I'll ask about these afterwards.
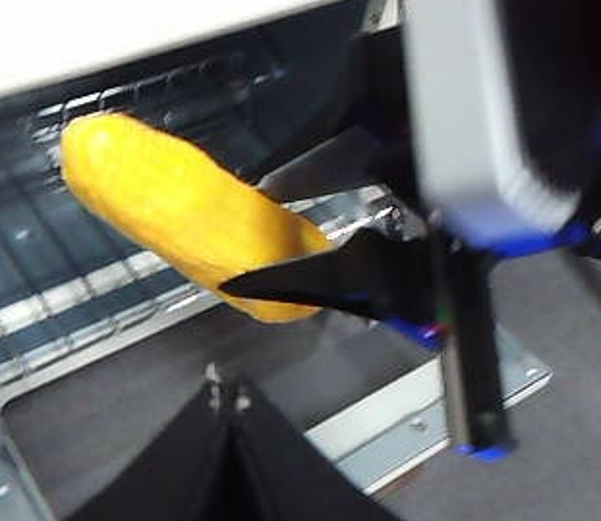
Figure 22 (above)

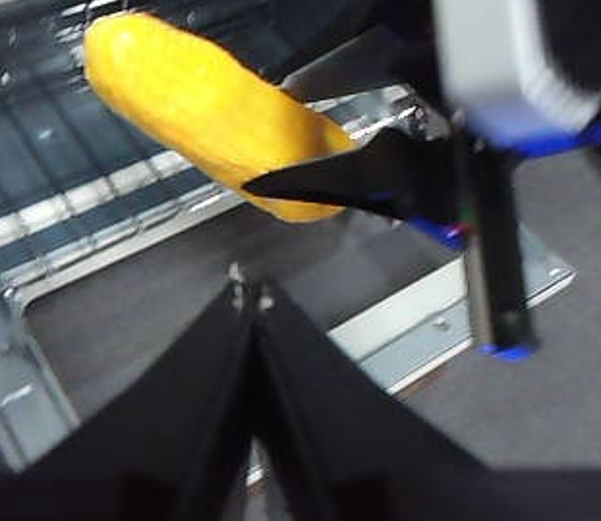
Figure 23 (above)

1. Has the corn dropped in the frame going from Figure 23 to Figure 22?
Yes
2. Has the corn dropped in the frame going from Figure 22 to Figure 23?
No
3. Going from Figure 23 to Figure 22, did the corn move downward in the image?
Yes
